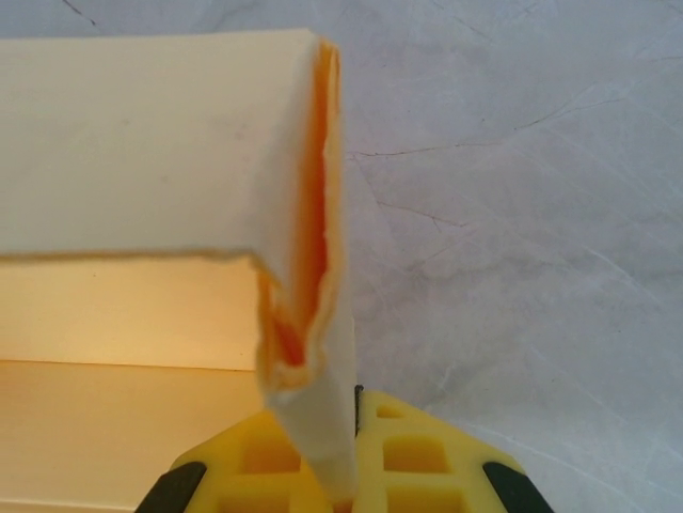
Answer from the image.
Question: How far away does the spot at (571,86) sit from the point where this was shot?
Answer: 129 mm

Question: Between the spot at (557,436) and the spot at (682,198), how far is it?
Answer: 79 mm

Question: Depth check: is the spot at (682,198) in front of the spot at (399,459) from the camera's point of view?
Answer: no

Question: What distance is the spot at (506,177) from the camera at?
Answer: 129 mm

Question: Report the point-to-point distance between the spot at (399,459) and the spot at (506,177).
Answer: 92 mm

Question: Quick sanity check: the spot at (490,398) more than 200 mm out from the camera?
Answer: no

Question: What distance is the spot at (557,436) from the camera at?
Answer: 121 mm

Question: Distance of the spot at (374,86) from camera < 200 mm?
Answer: yes

